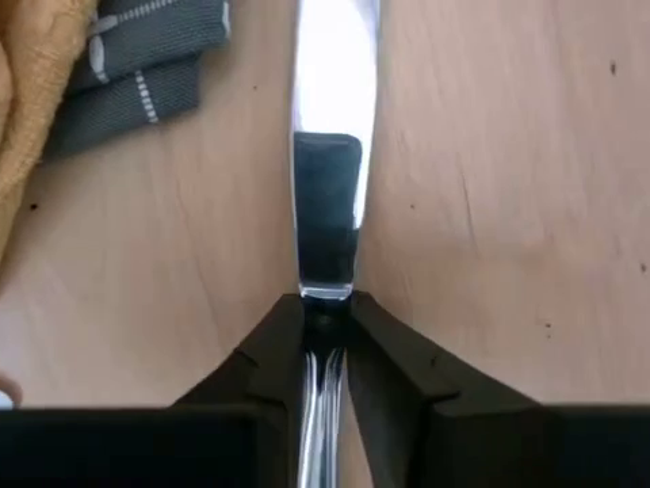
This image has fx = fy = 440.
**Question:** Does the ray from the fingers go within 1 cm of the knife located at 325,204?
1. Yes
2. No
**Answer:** 2

